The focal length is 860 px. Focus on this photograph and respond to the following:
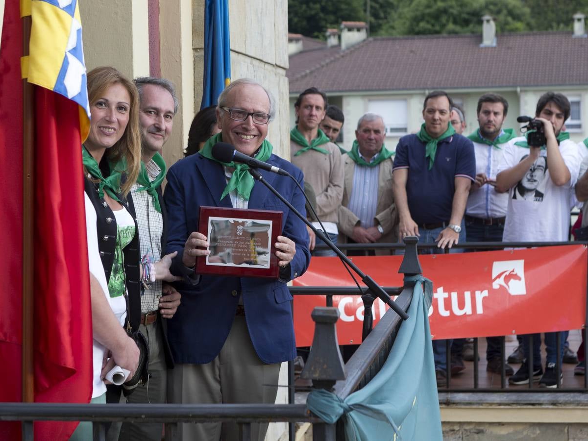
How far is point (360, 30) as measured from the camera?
45.3 meters

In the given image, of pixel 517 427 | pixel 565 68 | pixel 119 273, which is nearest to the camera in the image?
pixel 119 273

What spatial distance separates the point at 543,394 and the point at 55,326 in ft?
15.5

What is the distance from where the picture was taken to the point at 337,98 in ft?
134

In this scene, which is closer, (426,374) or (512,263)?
(426,374)

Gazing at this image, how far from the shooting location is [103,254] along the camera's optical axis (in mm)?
3013

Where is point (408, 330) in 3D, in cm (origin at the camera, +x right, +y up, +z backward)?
(44, -42, -334)

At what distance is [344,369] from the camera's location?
7.17 feet

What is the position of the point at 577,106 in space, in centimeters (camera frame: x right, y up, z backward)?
(1288, 517, -3915)

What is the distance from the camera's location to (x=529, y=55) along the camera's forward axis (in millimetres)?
41299

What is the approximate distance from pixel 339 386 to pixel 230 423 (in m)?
1.74

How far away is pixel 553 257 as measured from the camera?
6418 mm

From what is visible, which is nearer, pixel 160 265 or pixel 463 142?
pixel 160 265

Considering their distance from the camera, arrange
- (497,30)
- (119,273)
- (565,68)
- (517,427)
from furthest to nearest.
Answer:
(497,30) → (565,68) → (517,427) → (119,273)

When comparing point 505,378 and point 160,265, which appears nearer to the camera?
point 160,265

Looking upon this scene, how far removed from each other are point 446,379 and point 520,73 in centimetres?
3543

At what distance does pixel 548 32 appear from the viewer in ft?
143

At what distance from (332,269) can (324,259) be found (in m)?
0.10

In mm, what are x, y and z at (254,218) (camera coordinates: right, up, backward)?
(-156, 7, -3369)

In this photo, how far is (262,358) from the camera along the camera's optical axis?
3646 millimetres

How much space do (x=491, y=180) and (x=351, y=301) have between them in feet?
5.43

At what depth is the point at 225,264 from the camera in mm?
3382

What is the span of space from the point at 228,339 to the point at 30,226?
1.29 meters
